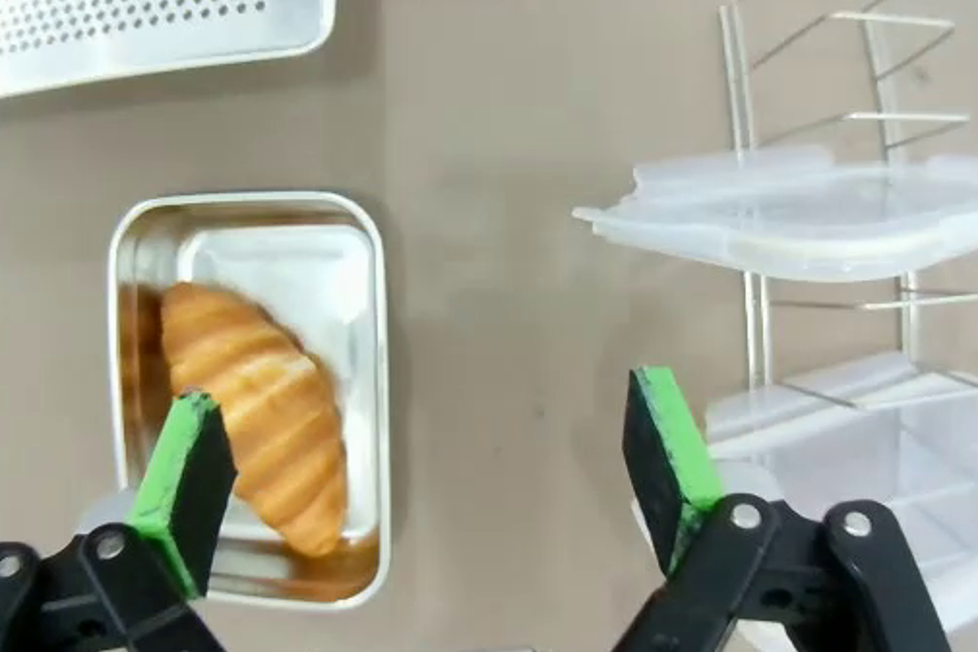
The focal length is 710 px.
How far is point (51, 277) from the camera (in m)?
0.356
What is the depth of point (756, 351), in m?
0.326
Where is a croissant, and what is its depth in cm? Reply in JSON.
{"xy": [262, 405], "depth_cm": 30.3}
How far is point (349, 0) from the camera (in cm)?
34.7
